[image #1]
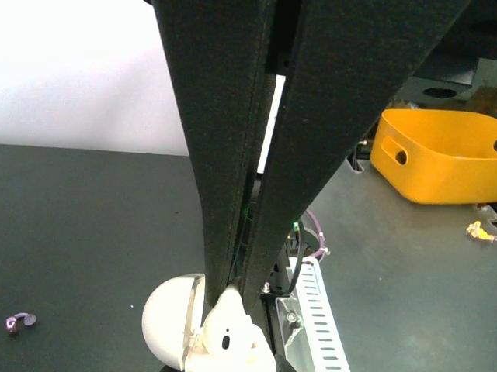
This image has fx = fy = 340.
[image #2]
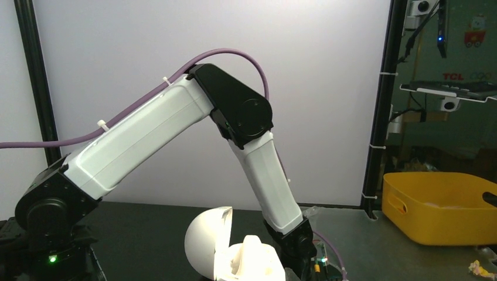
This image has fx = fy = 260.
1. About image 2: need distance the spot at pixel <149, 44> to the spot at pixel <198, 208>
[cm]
Roughly 51.4 cm.
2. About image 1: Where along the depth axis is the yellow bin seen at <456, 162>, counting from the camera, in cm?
60.4 cm from the camera.
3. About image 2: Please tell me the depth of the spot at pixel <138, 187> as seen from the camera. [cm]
Maybe 86.7 cm.
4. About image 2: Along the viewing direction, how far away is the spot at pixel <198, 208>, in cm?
The camera is 80.4 cm from the spot at pixel <198, 208>.
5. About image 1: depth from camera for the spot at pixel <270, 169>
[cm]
The spot at pixel <270, 169> sits about 6.9 cm away.
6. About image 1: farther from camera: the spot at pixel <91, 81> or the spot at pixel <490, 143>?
the spot at pixel <490, 143>
